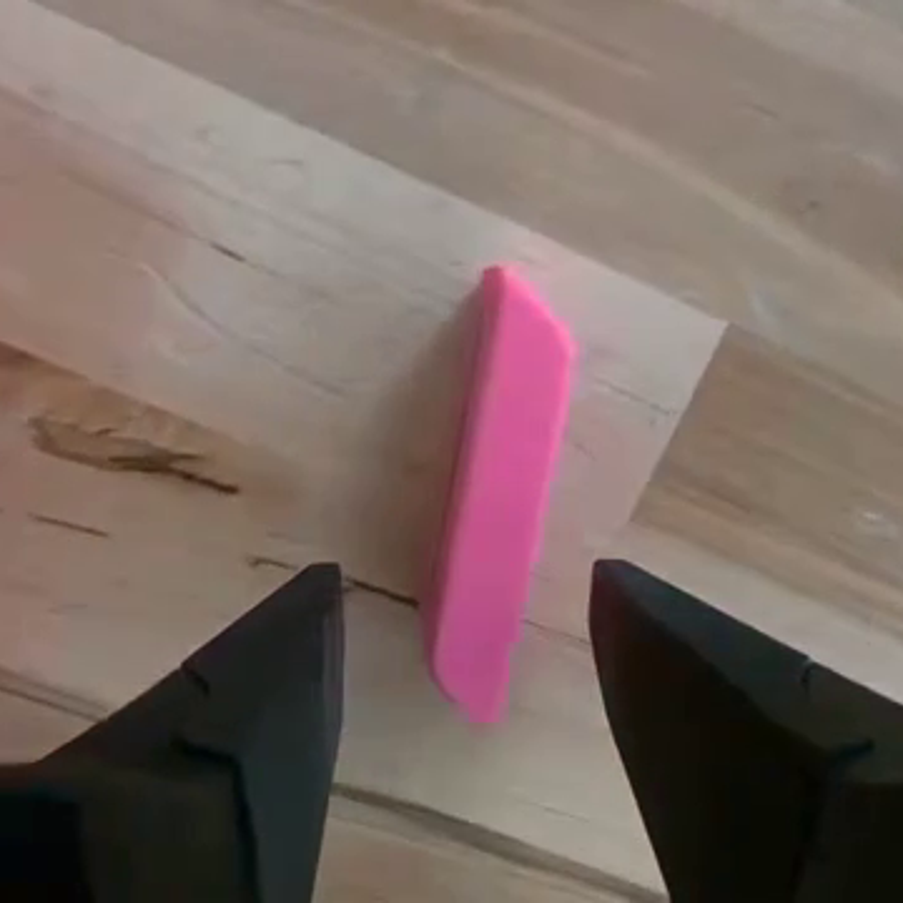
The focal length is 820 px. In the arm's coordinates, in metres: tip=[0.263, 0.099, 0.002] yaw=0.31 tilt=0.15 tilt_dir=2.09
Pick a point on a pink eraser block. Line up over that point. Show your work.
Pink eraser block: pixel (515, 427)
Going straight down, the gripper lands at: (486, 597)
Gap right in the image ≈ 0.003 m
Gap up in the image ≈ 0.023 m
Image right, in the arm's axes = (cos(yaw), sin(yaw)) = (cos(0.31), sin(0.31)) = (0.952, 0.305)
Image up, in the arm's axes = (-sin(yaw), cos(yaw)) = (-0.305, 0.952)
Move = gap right × image right + gap up × image up = 0.003 × (0.952, 0.305) + 0.023 × (-0.305, 0.952) = (-0.004, 0.023) m
Goal = tip + move = (0.263, 0.099) + (-0.004, 0.023) = (0.259, 0.122) m
Distance to move = √((-0.004)² + 0.023²) = 0.023 m
Lined up before moving (within 0.02 m)? 0.023 ≥ 0.02, so no
